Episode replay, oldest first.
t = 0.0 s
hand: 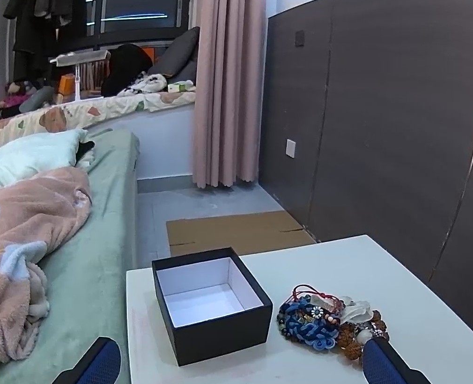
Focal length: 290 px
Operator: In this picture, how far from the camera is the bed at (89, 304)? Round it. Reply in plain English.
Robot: 0.3 meters or so.
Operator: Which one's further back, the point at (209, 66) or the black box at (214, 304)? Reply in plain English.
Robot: The point at (209, 66) is further away.
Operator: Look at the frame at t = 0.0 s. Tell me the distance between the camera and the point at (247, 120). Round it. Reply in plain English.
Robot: Around 1.8 meters.
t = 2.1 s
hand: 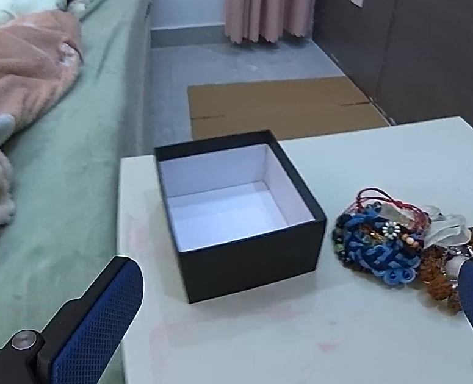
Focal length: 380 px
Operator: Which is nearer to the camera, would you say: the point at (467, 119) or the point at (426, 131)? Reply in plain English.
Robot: the point at (426, 131)
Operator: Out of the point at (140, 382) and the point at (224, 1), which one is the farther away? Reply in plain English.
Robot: The point at (224, 1) lies farther out.
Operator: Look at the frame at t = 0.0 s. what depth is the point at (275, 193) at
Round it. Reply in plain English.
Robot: It's roughly 1.8 meters from the lens.
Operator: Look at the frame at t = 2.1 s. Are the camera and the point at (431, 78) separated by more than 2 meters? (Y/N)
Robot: N
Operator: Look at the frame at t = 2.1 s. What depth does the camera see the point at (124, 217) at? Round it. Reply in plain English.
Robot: That's 0.3 meters.
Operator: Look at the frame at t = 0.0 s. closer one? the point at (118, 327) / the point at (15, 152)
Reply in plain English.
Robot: The point at (118, 327), by the look of it.
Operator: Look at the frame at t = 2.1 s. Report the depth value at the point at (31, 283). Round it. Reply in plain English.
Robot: I'd estimate 0.3 meters.
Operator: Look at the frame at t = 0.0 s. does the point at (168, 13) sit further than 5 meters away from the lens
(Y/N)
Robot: N
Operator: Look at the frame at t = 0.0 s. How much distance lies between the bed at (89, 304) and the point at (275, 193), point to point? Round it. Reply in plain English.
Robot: I'd say 1.5 meters.
